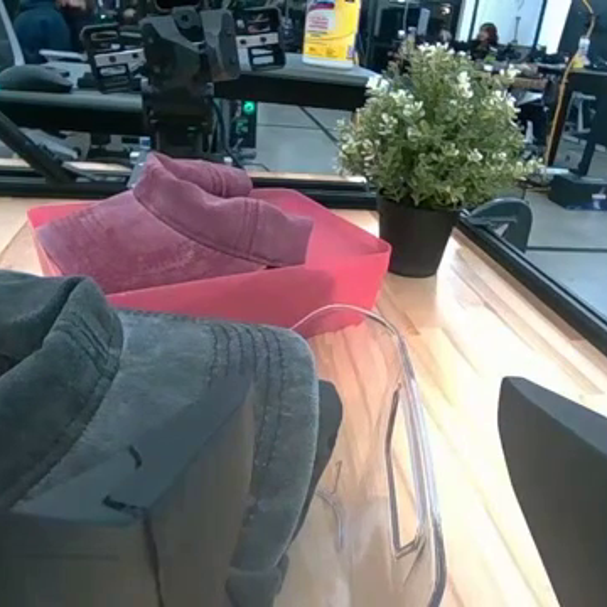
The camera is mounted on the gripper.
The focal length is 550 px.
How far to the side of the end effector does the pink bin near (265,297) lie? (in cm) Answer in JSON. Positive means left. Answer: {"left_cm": 5.9}
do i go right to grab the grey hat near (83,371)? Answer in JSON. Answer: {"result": false}
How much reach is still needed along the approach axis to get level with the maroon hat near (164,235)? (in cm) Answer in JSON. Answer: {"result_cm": 28.8}
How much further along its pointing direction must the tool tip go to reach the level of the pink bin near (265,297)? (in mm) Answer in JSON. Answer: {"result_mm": 280}
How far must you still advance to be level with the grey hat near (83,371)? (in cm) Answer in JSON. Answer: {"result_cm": 6.9}
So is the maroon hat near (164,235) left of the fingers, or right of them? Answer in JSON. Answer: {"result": "left"}
